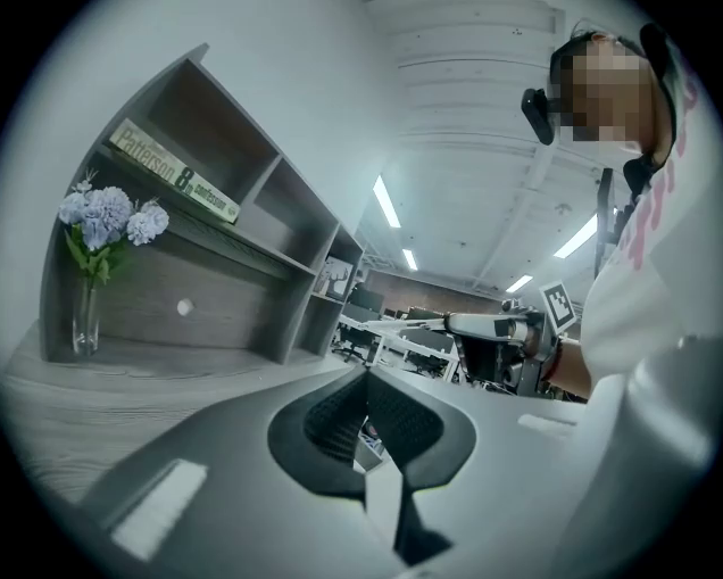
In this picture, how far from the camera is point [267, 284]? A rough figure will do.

56 cm.

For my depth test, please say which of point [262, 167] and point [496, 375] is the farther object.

Point [262, 167].

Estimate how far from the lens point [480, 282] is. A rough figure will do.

429 cm.

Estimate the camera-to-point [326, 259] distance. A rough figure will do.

78 cm.

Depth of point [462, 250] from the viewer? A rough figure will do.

339 cm.

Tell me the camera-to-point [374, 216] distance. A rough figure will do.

341 cm.

